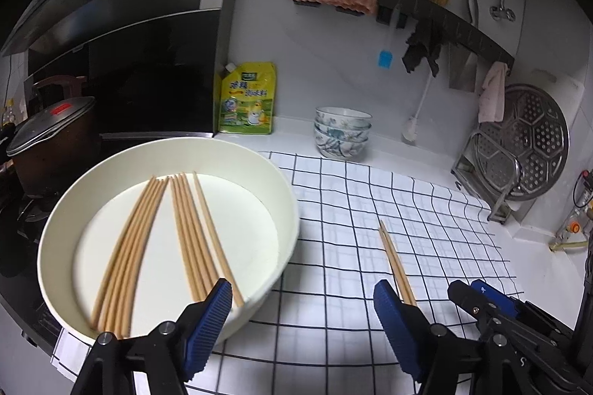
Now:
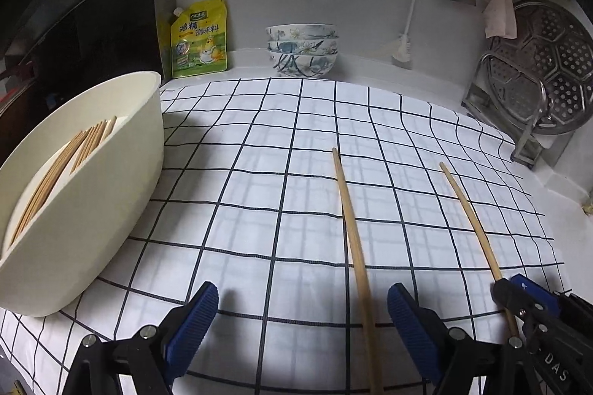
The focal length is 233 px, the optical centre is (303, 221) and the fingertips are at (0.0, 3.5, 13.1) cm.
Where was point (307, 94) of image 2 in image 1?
[349, 176]
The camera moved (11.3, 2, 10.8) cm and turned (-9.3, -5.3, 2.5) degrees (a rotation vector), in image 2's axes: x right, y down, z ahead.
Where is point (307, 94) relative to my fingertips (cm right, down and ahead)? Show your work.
Same point in image 1: (349, 176)
Lens distortion: significant, but it mostly cancels in the depth
Without the rotation = (349, 176) rotated by (9.3, 5.3, -2.5) degrees = (372, 131)
Parallax in x = 372 - 307 = 65 px
Pixels from centre = 372 - 303 = 69 px
Depth = (focal length * move right - pixels from centre * move ahead) / parallax = (233 * 11.3 - 69 * 10.8) / 65 = (2632.9 - 745.2) / 65 = 1887.7 / 65 = 29.0 cm
Right of the camera ≈ 0.6 cm
Down from the camera ≈ -17.7 cm
From the fingertips = (right, down, depth) - fingertips = (0.6, -17.7, 29.0) - (0.0, 3.5, 13.1) = (0.6, -21.2, 15.9) cm
Would the fingertips close on that exact spot? no
